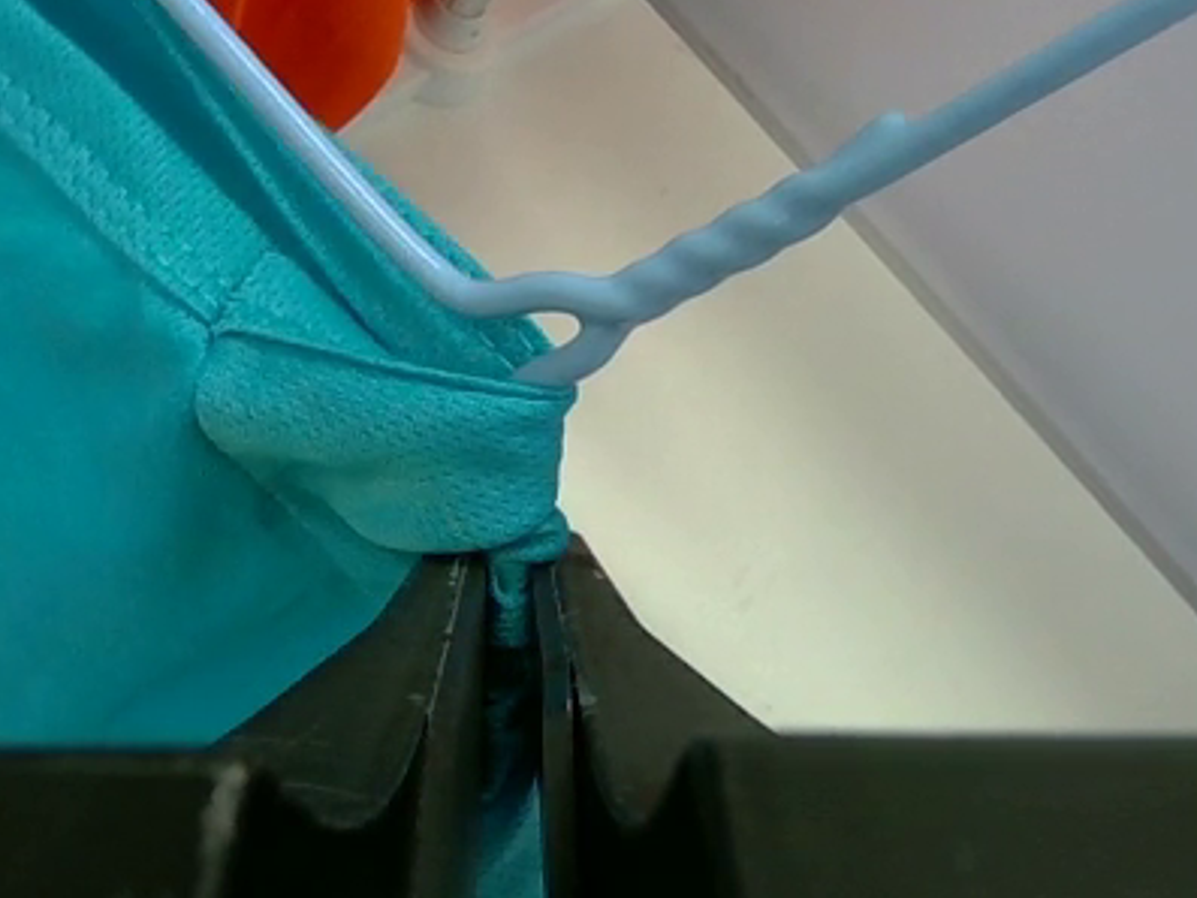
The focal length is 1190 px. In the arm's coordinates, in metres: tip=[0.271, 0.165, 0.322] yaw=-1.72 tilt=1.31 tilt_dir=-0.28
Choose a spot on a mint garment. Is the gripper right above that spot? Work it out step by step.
Mint garment: at (91, 287)
Going straight down, the gripper lands at: (136, 794)
Offset right in the picture ≈ -0.054 m
Offset up in the picture ≈ 0.027 m
Picture right, in the arm's axes = (cos(yaw), sin(yaw)) = (cos(-1.72), sin(-1.72)) = (-0.149, -0.989)
Picture up, in the arm's axes = (-sin(yaw), cos(yaw)) = (0.989, -0.149)
Move = offset right × picture right + offset up × picture up = -0.054 × (-0.149, -0.989) + 0.027 × (0.989, -0.149) = (0.035, 0.049) m
Target = tip + move = (0.271, 0.165) + (0.035, 0.049) = (0.306, 0.214) m
Length of the move = √(0.035² + 0.049²) = 0.060 m
Lined up (within 0.02 m)? 0.060 ≥ 0.02, so no
